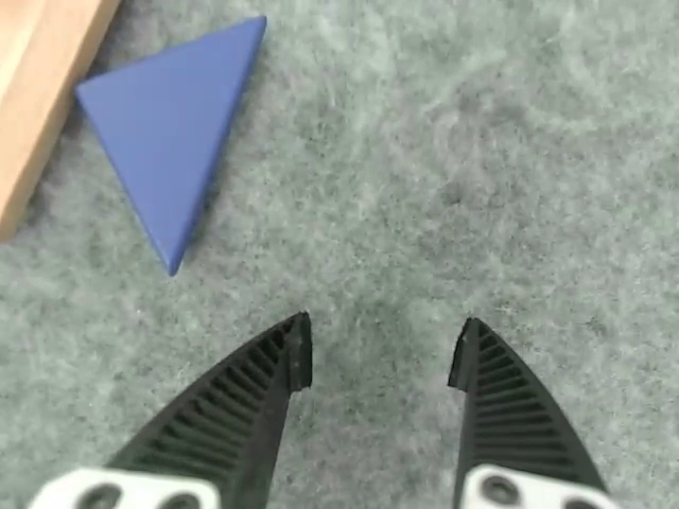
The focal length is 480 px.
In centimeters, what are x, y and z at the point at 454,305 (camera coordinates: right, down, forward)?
(3.5, 1.7, 14.1)

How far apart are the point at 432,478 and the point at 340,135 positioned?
101 mm

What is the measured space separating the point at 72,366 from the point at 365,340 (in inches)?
2.94

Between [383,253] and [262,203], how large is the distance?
0.120ft

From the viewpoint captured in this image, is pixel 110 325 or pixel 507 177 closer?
pixel 110 325

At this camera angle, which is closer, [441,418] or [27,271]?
[27,271]

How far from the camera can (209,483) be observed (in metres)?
0.08

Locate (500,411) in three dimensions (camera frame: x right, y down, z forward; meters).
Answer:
(0.032, 0.031, 0.093)

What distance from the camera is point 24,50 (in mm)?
104

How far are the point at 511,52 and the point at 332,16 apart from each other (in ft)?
0.18

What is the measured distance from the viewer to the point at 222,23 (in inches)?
4.93

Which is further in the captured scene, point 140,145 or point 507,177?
point 507,177

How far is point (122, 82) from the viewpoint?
11.2cm

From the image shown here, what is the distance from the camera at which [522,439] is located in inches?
3.39

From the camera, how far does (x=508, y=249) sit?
5.69 inches

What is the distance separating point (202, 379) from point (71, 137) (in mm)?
68

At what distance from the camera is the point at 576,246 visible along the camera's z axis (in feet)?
0.49

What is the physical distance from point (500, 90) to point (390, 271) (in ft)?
0.21

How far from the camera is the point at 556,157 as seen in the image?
147 mm

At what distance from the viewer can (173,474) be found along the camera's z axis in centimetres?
7.7

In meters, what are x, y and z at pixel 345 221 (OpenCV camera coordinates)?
(0.003, -0.008, 0.133)
